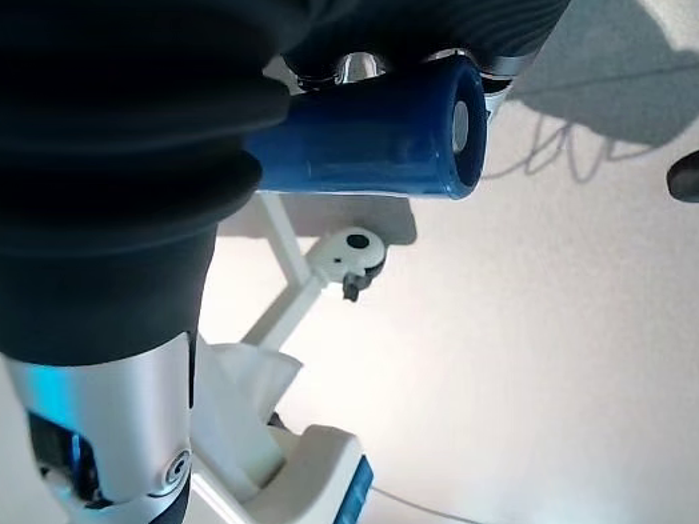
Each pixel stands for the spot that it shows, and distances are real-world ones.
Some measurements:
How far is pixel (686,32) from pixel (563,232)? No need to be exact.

255 mm

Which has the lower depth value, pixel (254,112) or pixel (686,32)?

pixel (254,112)

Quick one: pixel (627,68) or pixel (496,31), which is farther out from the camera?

pixel (627,68)

